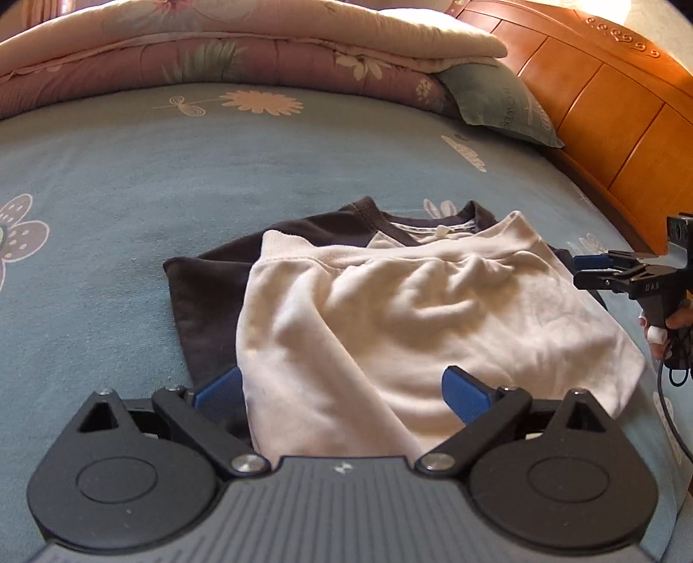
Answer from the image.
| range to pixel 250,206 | 0.282 meters |
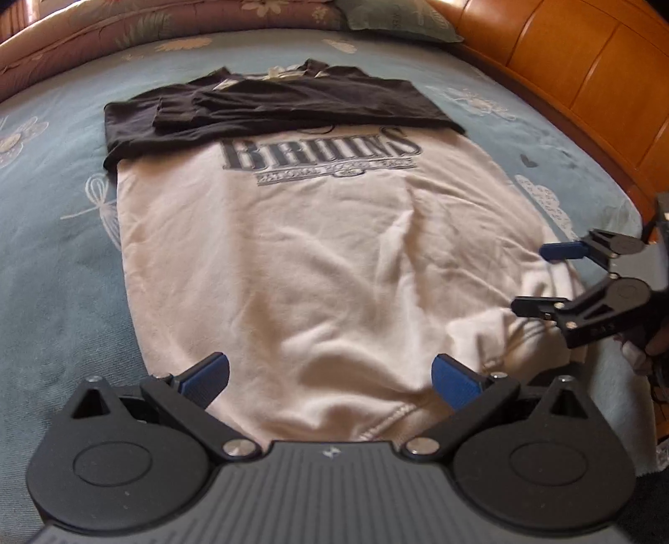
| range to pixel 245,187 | 0.249 meters |
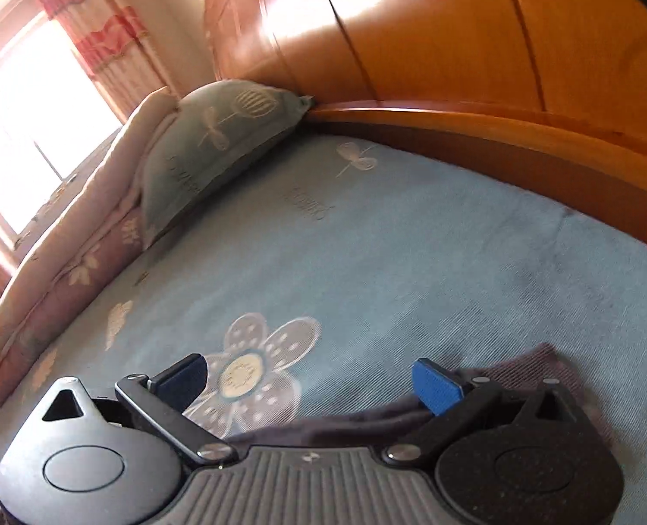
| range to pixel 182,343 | 0.333 meters |
